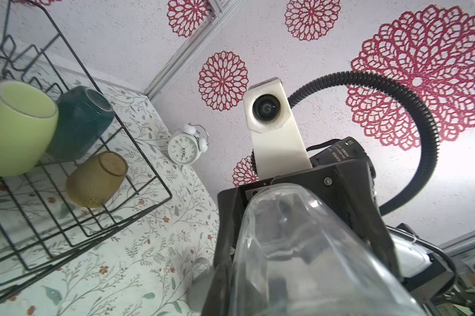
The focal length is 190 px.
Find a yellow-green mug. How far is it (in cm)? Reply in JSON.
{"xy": [17, 110], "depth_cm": 22.1}
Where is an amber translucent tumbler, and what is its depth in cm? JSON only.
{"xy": [92, 184], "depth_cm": 30.7}
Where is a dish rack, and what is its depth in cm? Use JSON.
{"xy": [36, 231], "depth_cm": 25.8}
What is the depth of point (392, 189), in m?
0.615
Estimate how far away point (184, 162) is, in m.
0.653
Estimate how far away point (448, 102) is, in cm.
54.7
